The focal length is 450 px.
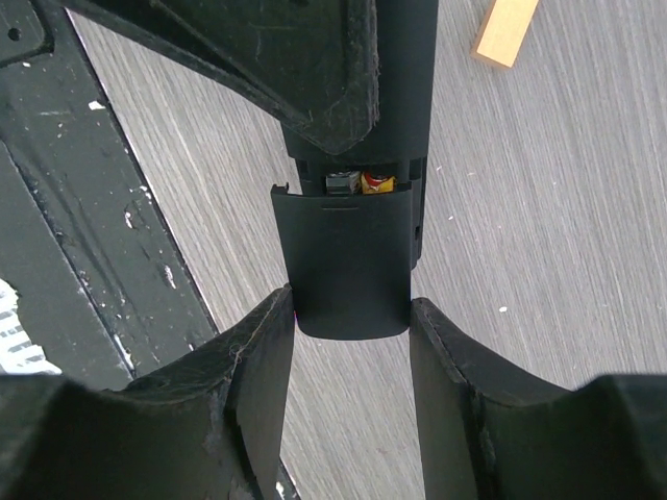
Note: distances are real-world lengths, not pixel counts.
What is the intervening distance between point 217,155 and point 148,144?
40 millimetres

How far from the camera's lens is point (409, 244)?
135mm

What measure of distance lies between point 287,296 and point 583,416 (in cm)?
10.6

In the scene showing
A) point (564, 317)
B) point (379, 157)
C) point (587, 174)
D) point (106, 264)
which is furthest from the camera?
point (564, 317)

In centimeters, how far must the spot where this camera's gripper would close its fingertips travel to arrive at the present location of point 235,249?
16.0

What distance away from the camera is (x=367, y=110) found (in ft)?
0.32

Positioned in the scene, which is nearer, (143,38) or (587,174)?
(143,38)

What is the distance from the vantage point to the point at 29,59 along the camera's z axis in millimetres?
257

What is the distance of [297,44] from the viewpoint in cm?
8.5

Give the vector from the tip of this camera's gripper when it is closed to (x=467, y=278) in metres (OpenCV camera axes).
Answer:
(0.089, 0.003, 0.164)

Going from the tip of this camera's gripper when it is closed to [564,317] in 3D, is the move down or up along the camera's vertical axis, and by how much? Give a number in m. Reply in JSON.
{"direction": "down", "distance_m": 0.033}

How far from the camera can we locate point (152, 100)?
269 millimetres

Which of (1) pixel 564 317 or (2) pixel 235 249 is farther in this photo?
(1) pixel 564 317

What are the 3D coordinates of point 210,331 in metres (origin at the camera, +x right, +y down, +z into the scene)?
(-0.081, 0.054, 0.303)

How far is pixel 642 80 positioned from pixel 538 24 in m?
0.09

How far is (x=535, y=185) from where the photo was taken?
0.30 m

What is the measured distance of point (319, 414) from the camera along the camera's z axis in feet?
1.06

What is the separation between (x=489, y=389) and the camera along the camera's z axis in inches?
2.71

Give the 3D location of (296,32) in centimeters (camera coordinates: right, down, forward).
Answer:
(-0.7, -4.0, 8.3)

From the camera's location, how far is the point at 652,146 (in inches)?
12.09

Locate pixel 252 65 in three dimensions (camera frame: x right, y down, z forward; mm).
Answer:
(-16, -36, 88)

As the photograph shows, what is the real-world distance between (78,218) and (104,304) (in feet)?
0.18

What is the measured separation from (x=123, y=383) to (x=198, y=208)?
0.413 ft

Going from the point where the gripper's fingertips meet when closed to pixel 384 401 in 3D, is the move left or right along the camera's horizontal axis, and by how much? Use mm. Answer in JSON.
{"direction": "right", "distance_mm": 31}

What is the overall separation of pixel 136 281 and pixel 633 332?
366 mm

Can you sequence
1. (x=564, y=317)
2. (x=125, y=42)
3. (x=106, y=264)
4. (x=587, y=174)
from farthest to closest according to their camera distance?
(x=564, y=317)
(x=587, y=174)
(x=106, y=264)
(x=125, y=42)

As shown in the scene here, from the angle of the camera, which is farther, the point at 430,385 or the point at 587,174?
the point at 587,174
